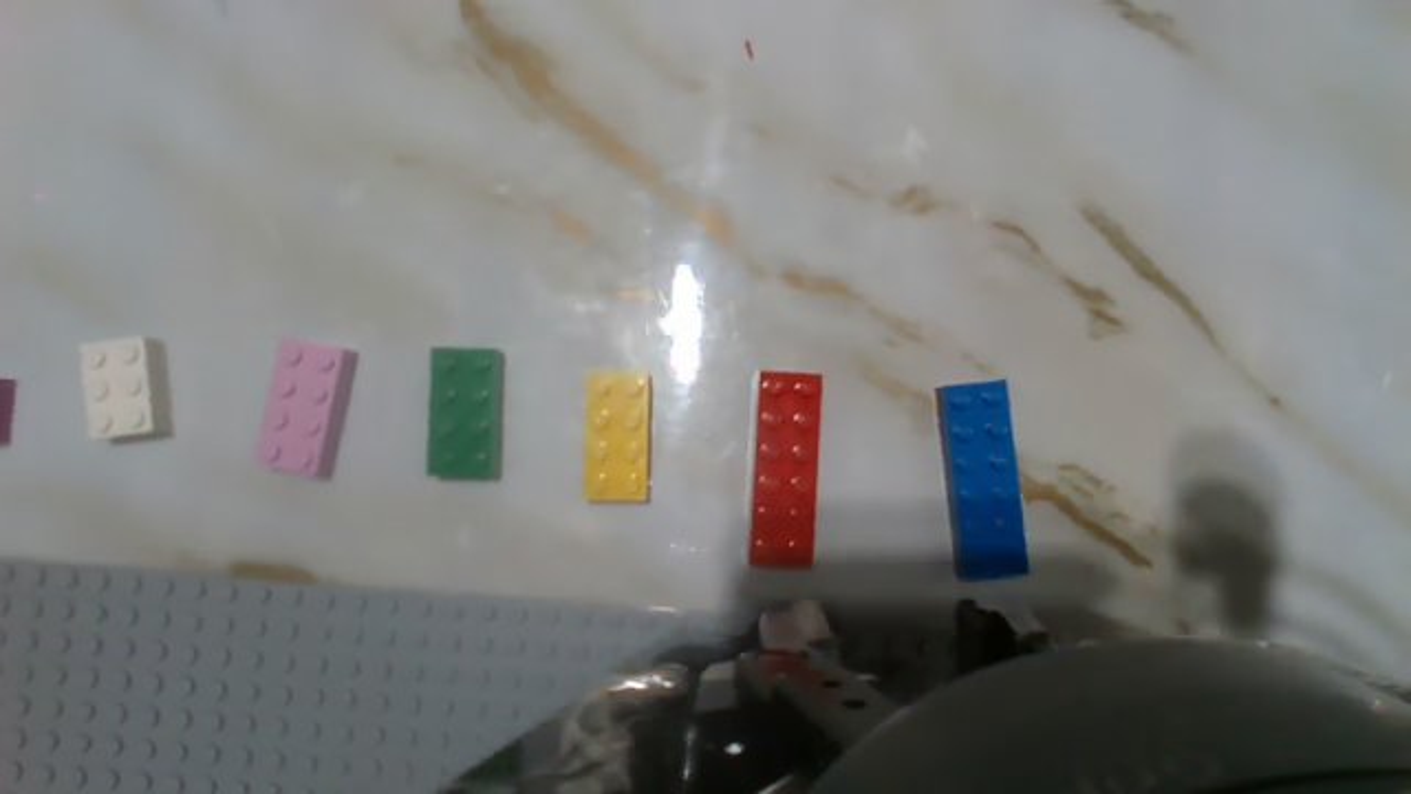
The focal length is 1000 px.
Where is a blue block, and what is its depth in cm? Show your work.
Pixel: (973, 406)
Opposite edges: (971, 383), (993, 578)
Span in the image = √((993 - 971)² + (578 - 383)²) = 196 px
Real span ≈ 4.8 cm
Distance = focal length × real span / span in the image = 1000 × 4.8 / 196 = 24.5 cm
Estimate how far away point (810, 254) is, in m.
0.259
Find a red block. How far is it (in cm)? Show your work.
Pixel: (790, 389)
Opposite edges: (780, 565), (790, 373)
Span in the image = √((790 - 780)² + (565 - 373)²) = 192 px
Real span ≈ 4.8 cm
Distance = focal length × real span / span in the image = 1000 × 4.8 / 192 = 25.0 cm
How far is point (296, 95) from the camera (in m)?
0.259
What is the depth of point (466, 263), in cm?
25.7
